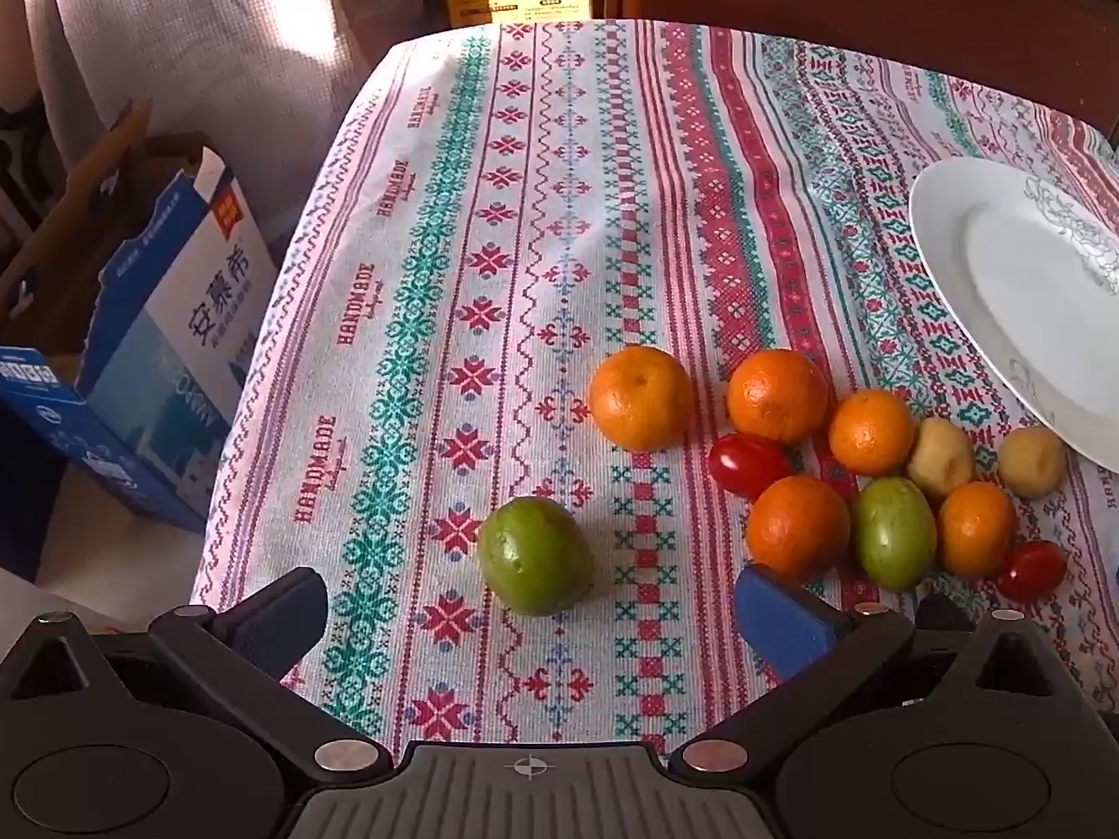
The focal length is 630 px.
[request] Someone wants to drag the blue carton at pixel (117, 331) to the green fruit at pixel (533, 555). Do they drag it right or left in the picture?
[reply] Right
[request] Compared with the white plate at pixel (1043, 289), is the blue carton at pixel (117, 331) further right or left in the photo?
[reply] Left
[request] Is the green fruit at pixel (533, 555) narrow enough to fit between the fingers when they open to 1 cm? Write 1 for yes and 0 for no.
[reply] 0
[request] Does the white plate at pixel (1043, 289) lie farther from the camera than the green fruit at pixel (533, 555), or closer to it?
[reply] Farther
